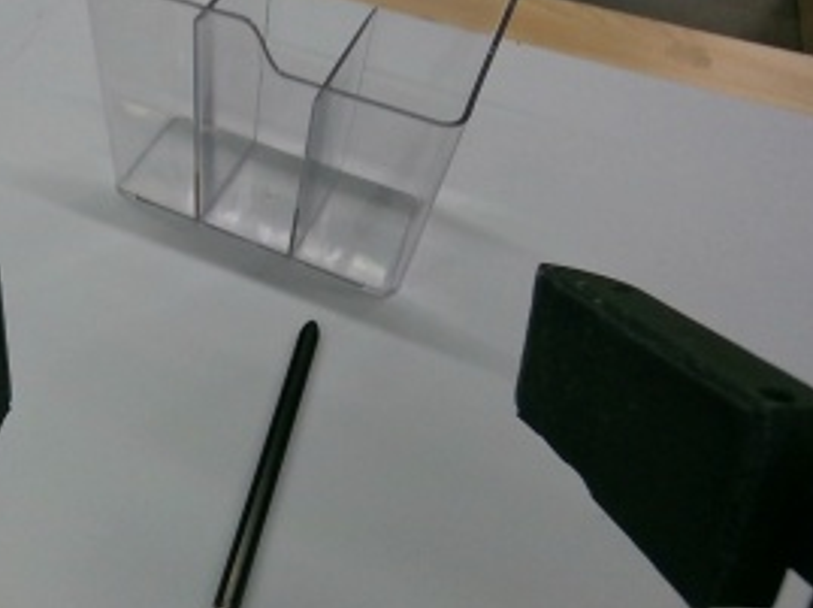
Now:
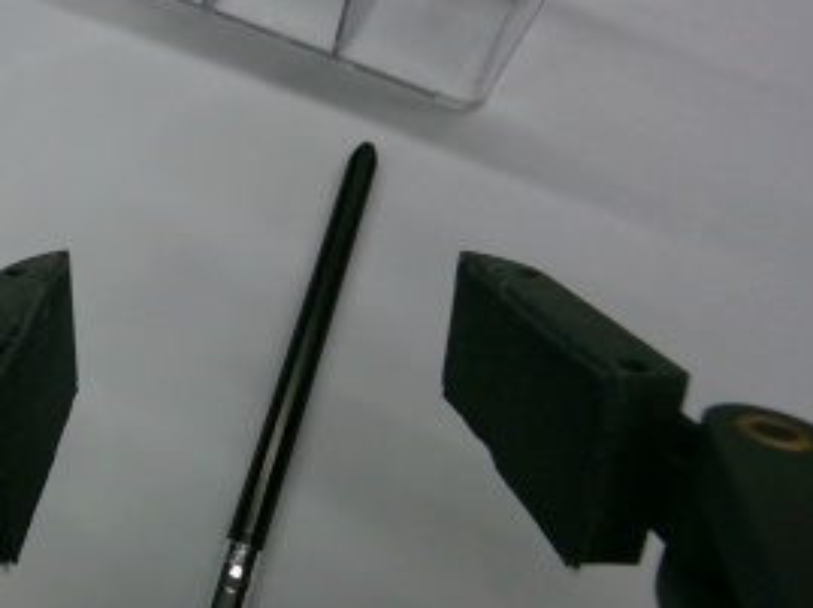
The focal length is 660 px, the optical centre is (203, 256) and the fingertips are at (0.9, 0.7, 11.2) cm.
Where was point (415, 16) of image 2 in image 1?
[347, 227]
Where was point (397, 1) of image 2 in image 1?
[334, 216]
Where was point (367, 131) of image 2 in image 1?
[313, 312]
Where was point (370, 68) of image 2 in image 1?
[315, 265]
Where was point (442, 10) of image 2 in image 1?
[366, 222]
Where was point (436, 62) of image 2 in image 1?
[363, 260]
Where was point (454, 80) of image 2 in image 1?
[376, 274]
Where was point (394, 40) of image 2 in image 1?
[332, 245]
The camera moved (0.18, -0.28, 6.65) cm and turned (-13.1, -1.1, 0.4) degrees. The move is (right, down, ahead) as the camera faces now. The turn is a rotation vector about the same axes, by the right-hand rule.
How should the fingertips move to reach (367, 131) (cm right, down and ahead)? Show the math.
Same point in image 1: (313, 312)
Lens distortion: small
Without the rotation = (313, 312) rotated by (13.1, 1.1, -0.4) degrees = (327, 159)
Parallax in x = 327 - 367 = -40 px
Pixels from centre = 327 - 203 = 124 px
Depth = (focal length × move right - pixels from centre × move ahead) / parallax = (660 × 0.18 - 124 × 6.65) / (-40) = (118.8 - 824.6) / (-40) = -705.8 / (-40) = 17.6 cm
Right of the camera = (x - centre x) × depth / focal length = (367 - 203) × 17.6 / 660 = 4.4 cm
Down from the camera = (y - centre y) × depth / focal length = (131 - 256) × 17.6 / 660 = -3.3 cm
From the fingertips = (right, down, depth) - fingertips = (4.4, -3.3, 17.6) - (0.9, 0.7, 11.2) = (3.5, -4.0, 6.4) cm
Between the fingers? no
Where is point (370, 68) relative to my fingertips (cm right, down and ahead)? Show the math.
Same point in image 1: (315, 265)
Lens distortion: small
Without the rotation = (315, 265) rotated by (13.1, 1.1, -0.4) degrees = (330, 111)
Parallax in y = 111 - 68 = 43 px
Pixels from centre = 111 - 256 = -145 px
Depth = (focal length × move down - pixels from centre × move ahead) / parallax = (660 × (-0.28) - (-145) × 6.65) / 43 = (-184.8 - (-964.25)) / 43 = 779.45 / 43 = 18.1 cm
Right of the camera = (x - centre x) × depth / focal length = (370 - 203) × 18.1 / 660 = 4.6 cm
Down from the camera = (y - centre y) × depth / focal length = (68 - 256) × 18.1 / 660 = -5.2 cm
From the fingertips = (right, down, depth) - fingertips = (4.6, -5.2, 18.1) - (0.9, 0.7, 11.2) = (3.7, -5.9, 6.9) cm
Between the fingers? no
